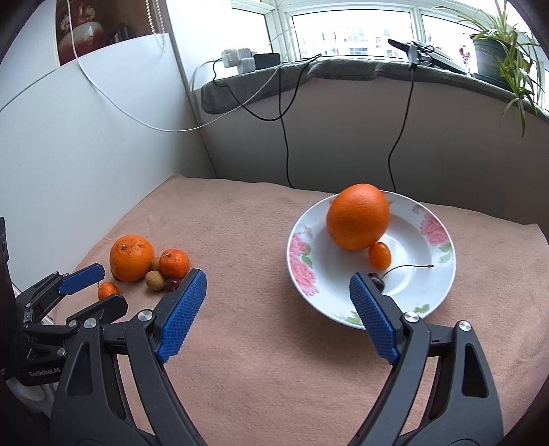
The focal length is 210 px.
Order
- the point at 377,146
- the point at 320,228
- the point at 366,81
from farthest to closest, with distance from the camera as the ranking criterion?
1. the point at 377,146
2. the point at 366,81
3. the point at 320,228

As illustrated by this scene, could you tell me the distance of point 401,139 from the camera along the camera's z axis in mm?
326

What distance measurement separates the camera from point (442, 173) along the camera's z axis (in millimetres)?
320

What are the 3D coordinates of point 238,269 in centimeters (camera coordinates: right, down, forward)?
(-4.5, 6.2, 24.3)

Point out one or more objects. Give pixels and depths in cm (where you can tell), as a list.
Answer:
- white floral-rimmed plate (302,268): 19.8 cm
- small oval kumquat (380,256): 18.9 cm
- stemmed cherry (377,282)

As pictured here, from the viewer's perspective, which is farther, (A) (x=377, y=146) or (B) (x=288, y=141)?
(B) (x=288, y=141)

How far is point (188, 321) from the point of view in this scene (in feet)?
0.271

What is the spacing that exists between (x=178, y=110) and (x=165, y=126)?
61 mm

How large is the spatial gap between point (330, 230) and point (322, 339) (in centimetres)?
10.7

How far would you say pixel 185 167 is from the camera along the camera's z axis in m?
0.530

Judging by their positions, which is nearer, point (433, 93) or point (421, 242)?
point (421, 242)

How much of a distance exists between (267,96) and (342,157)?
8.02 inches

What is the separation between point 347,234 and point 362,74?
294 millimetres

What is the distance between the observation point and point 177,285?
0.225 m

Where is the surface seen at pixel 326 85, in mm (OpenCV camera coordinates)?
(92, -242, 328)

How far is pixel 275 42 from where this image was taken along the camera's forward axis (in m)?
0.837

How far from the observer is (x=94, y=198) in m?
0.313

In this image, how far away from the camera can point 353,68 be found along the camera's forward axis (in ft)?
0.945
